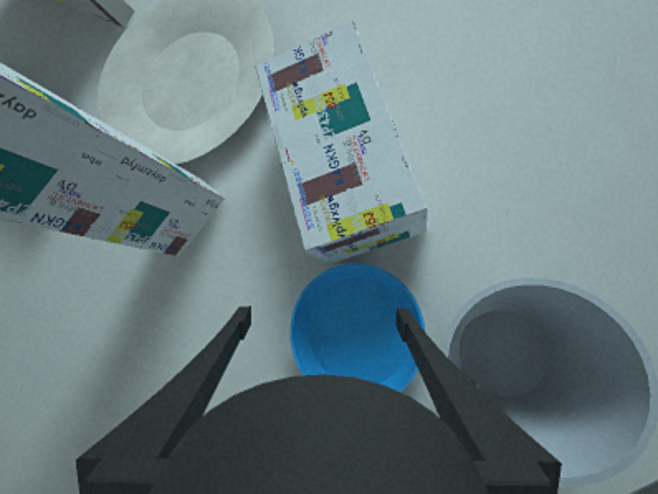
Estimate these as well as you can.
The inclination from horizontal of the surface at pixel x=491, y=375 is 0°.
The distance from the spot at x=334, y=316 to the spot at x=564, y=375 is 13.5cm.
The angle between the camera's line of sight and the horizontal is 72°.
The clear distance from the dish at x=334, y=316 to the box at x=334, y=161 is 0.6cm.
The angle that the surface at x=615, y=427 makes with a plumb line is 9°.
